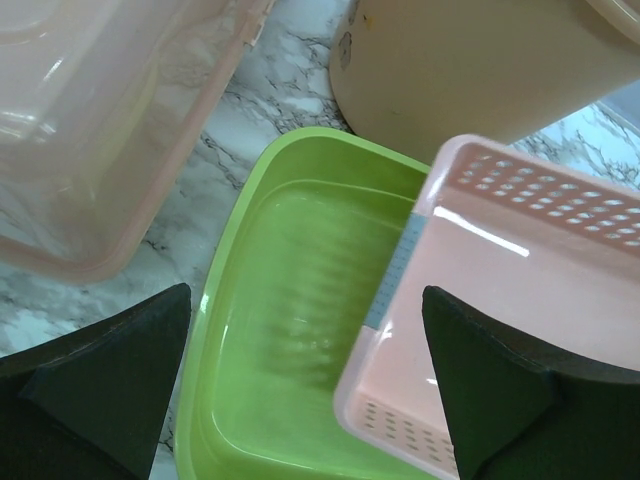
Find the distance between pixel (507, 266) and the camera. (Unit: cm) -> approx. 31.7 cm
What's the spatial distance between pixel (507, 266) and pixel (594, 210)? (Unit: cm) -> approx. 7.3 cm
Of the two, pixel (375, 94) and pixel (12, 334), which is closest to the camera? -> pixel (12, 334)
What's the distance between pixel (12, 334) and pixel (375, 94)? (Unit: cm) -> approx. 32.7 cm
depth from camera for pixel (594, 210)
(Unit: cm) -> approx. 27.7 cm
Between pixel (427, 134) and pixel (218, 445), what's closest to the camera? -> pixel (218, 445)
